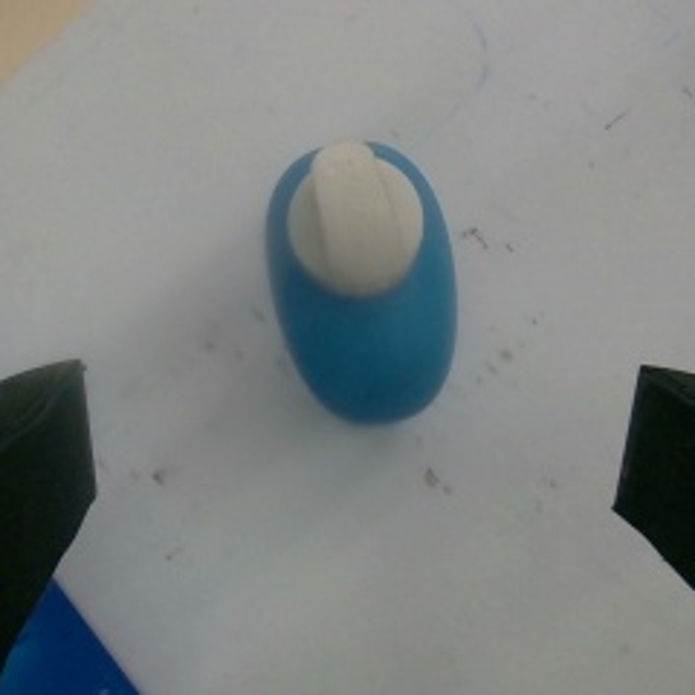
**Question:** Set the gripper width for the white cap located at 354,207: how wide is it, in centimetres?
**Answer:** 3.1 centimetres.

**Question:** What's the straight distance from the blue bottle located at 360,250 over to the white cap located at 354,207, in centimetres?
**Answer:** 1.0 centimetres.

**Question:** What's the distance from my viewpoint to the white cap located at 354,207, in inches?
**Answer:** 5.7 inches.

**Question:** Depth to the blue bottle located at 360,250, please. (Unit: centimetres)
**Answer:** 14.7 centimetres.

